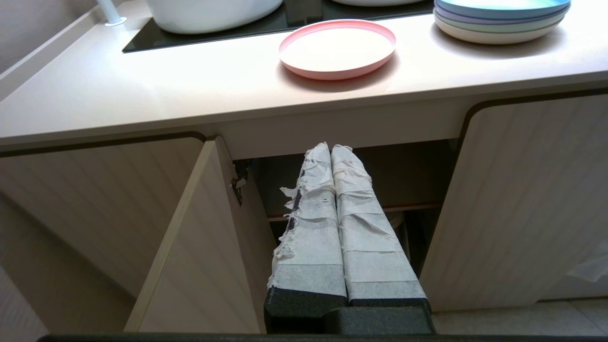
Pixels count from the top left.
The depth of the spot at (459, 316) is 40.9 inches.
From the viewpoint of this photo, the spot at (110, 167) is 20.4 inches away.
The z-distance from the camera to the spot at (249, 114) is 17.7 inches.
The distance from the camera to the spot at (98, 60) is 26.0 inches.
